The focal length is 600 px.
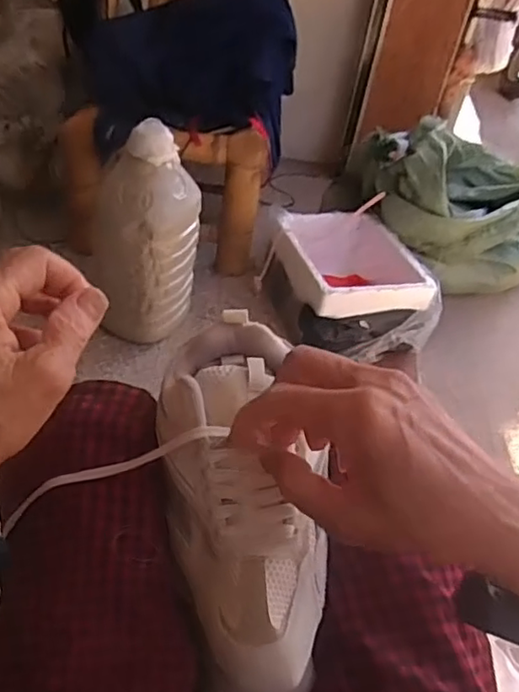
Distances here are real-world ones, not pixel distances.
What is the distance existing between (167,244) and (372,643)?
931 millimetres

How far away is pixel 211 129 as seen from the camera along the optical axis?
1.402 metres

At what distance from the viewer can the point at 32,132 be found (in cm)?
168.4

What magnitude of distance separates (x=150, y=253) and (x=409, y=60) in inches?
45.43

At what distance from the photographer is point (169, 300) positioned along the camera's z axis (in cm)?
122.8

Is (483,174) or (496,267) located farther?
(483,174)

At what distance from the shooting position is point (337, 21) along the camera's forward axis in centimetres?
192.3

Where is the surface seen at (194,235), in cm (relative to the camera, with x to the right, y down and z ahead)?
(-14.1, -20.7, 124.2)

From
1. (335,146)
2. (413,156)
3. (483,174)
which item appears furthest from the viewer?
(335,146)

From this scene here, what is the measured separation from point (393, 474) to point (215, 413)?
12.9 centimetres

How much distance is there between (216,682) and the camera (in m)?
0.357

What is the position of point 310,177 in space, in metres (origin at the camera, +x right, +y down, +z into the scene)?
(0.143, -0.524, 2.130)

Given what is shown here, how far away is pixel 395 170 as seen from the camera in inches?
57.88

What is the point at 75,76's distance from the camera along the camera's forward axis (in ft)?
5.103

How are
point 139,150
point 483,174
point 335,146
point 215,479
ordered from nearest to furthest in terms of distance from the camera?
1. point 215,479
2. point 139,150
3. point 483,174
4. point 335,146

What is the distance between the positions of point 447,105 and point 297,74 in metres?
0.463

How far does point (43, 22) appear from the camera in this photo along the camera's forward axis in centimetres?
152.2

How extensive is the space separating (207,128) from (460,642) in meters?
1.255

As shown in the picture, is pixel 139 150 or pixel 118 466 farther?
pixel 139 150

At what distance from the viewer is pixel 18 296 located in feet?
0.928

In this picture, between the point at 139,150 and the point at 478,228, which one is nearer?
the point at 139,150

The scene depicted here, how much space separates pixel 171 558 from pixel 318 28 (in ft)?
6.208

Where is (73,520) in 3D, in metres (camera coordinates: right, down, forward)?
(-0.116, 0.109, 0.346)
